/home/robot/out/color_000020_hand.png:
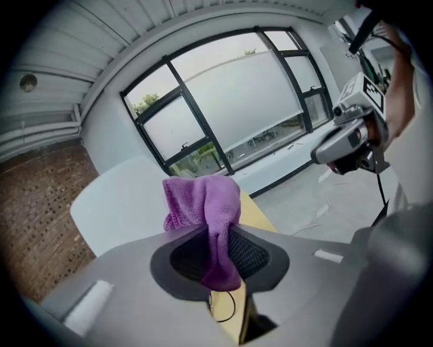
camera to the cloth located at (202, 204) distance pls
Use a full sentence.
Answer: As far as I can tell, the cloth located at (202, 204) is 10 cm from the camera.
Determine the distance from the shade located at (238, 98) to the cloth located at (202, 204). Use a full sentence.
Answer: The actual distance between the shade located at (238, 98) and the cloth located at (202, 204) is close to 166 cm.
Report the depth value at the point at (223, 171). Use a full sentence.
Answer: From the lens, the point at (223, 171) is about 170 cm away.
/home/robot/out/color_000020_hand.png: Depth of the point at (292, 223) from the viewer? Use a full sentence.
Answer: Seen from the camera, the point at (292, 223) lies at a depth of 85 cm.
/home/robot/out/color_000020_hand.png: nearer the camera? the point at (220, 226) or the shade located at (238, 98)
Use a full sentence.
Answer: For the point at (220, 226) versus the shade located at (238, 98), closer to the camera is the point at (220, 226).
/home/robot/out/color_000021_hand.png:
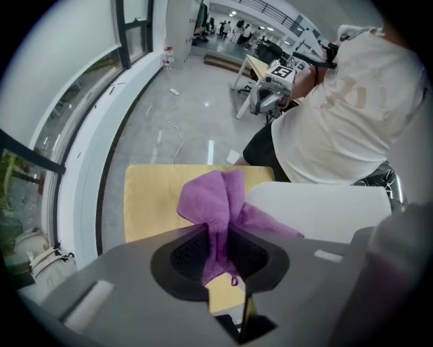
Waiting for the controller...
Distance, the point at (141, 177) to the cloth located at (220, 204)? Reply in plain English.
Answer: Straight-line distance, the point at (141, 177) to the cloth located at (220, 204): 31 cm.
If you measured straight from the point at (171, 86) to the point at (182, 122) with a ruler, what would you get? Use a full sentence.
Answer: The actual distance between the point at (171, 86) and the point at (182, 122) is close to 92 cm.
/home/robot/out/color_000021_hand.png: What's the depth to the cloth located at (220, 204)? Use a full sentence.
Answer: The camera depth at the cloth located at (220, 204) is 10 cm.
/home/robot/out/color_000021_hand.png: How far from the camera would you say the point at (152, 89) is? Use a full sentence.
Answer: The point at (152, 89) has a depth from the camera of 126 cm.
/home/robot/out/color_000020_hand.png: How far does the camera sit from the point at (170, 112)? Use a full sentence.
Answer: From the lens, the point at (170, 112) is about 130 cm away.
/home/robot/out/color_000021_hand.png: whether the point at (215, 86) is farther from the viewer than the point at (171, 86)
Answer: yes
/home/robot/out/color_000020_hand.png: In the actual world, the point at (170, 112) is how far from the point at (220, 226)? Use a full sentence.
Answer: As the crow flies, the point at (170, 112) to the point at (220, 226) is 168 cm.
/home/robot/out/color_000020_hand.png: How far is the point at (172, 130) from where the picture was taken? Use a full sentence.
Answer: The estimated depth of the point at (172, 130) from the camera is 140 cm.
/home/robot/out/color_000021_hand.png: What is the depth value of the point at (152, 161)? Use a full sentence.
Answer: Along the camera's viewing axis, the point at (152, 161) is 102 cm out.
